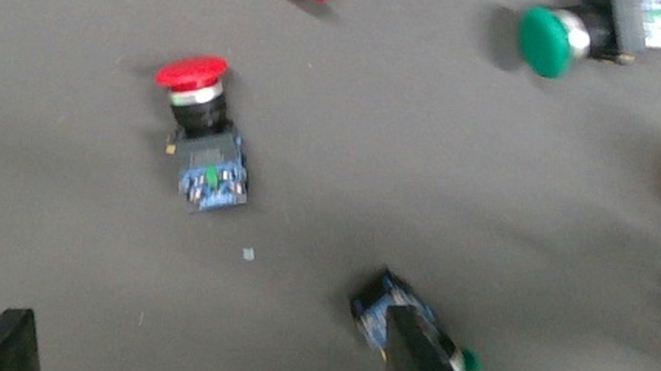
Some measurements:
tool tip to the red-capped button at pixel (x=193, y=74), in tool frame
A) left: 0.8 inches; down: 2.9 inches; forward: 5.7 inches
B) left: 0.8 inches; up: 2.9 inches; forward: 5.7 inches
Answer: B
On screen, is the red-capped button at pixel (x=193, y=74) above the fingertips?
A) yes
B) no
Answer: A
